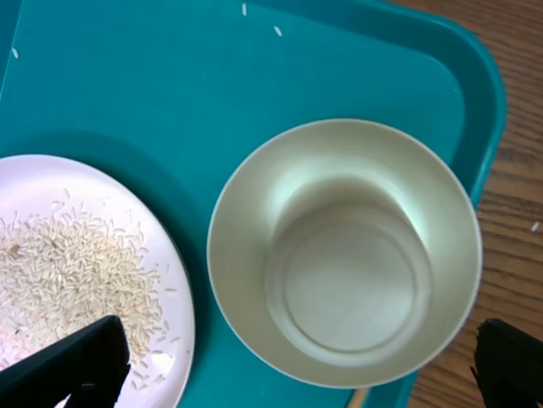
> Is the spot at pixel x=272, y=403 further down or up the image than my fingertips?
down
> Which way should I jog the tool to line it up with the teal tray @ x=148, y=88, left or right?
left
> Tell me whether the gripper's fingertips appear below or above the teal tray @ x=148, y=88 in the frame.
below
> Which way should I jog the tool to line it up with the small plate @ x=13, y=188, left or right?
left
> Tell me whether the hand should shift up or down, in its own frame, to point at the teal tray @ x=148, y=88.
up
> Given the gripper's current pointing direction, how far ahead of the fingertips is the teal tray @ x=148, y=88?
15.5 centimeters
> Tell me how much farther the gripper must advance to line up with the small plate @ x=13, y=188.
13.1 centimeters
